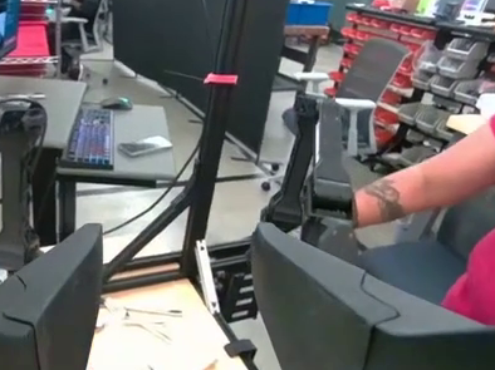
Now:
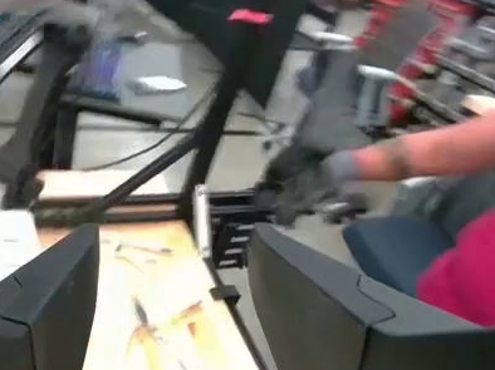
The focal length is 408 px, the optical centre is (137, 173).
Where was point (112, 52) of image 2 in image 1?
[101, 119]
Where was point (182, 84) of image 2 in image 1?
[169, 143]
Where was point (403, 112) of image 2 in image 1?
[393, 137]
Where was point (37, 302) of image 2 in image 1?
on the gripper
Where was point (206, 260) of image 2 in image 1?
[216, 315]
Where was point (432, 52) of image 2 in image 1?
[407, 77]
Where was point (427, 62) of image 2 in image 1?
[405, 87]
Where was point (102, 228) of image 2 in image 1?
[108, 296]
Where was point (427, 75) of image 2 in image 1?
[408, 99]
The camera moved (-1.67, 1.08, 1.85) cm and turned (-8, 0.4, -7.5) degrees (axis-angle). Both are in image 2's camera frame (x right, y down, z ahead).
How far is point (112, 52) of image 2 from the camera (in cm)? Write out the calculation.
In image 1: (101, 119)
Lens distortion: small
Corrected for the turn = (101, 119) rotated by (8, -0.4, 7.5) degrees = (108, 55)
Disparity in x = 108 - 112 = -4 px, too small to triangulate
Depth: about 142.3 cm
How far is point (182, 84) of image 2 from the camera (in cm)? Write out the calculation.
In image 1: (169, 143)
Lens distortion: small
Corrected for the turn = (169, 143) rotated by (8, -0.4, 7.5) degrees = (174, 89)
Disparity in x = 174 - 182 = -8 px, too small to triangulate
Depth: about 134.9 cm
